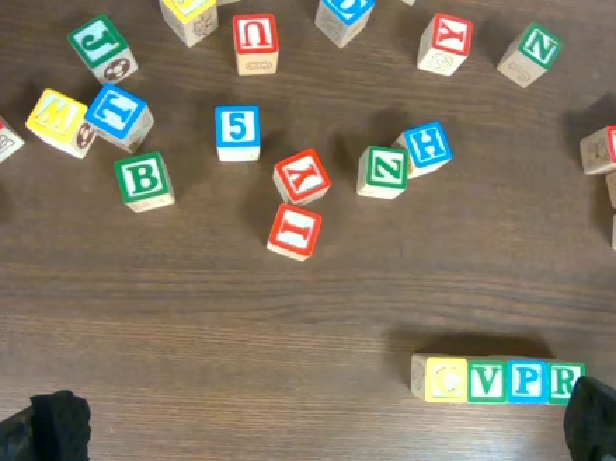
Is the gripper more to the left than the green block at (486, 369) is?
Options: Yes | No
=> Yes
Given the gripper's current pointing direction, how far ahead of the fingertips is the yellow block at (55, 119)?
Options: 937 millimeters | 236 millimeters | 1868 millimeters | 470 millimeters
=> 236 millimeters
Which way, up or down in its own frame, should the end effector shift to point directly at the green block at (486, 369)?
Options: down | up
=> down
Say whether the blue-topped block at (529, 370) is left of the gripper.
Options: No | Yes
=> No
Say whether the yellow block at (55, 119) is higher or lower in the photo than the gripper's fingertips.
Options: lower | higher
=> higher
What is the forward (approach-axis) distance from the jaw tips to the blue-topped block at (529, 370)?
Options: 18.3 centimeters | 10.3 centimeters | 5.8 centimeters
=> 18.3 centimeters
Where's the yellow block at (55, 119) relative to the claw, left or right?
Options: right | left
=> left
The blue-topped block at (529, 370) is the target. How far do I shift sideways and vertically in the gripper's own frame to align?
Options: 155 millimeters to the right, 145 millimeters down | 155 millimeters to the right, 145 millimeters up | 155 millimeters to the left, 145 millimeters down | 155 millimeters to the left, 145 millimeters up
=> 155 millimeters to the right, 145 millimeters down
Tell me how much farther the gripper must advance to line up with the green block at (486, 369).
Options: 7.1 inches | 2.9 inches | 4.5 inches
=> 7.1 inches
